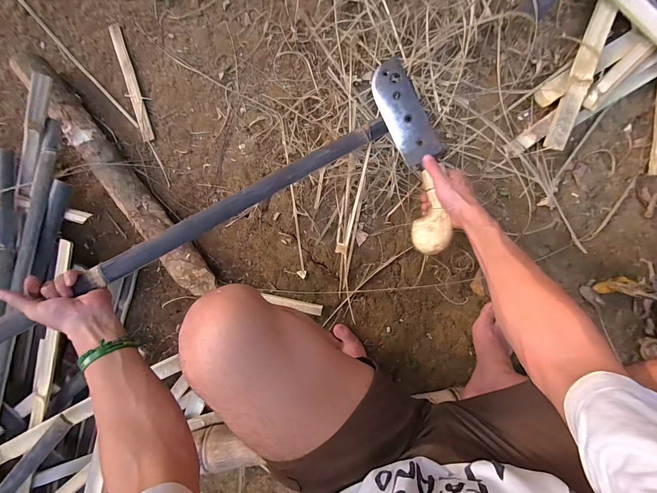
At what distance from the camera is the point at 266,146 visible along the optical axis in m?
0.63

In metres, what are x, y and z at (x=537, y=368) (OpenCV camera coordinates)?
(0.232, 0.135, 0.334)

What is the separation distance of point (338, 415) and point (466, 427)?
0.21 metres

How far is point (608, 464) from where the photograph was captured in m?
0.23

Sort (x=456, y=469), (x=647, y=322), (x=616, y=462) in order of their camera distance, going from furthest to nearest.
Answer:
(x=647, y=322), (x=456, y=469), (x=616, y=462)

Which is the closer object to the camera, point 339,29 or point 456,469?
point 456,469

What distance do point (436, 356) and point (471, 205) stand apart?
0.38m

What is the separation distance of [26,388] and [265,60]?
85.5 centimetres

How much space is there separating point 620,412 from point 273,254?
0.55m

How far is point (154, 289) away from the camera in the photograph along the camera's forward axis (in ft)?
2.21

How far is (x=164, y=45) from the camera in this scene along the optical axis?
0.63 m

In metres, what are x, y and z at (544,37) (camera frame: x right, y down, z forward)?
(0.410, -0.398, 0.572)

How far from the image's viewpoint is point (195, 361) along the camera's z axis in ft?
0.91

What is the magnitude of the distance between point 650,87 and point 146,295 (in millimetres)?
1112

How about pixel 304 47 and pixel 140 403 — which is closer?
pixel 140 403

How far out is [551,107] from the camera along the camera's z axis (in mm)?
580

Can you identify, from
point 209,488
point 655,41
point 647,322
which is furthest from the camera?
point 209,488

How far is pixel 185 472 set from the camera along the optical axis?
13.01 inches

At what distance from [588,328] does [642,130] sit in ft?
1.80

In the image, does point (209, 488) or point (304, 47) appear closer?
point (304, 47)

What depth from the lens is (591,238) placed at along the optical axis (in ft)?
2.01

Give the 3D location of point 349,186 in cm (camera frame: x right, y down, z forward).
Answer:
(4.3, -12.2, 61.4)

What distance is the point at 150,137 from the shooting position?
2.110 ft
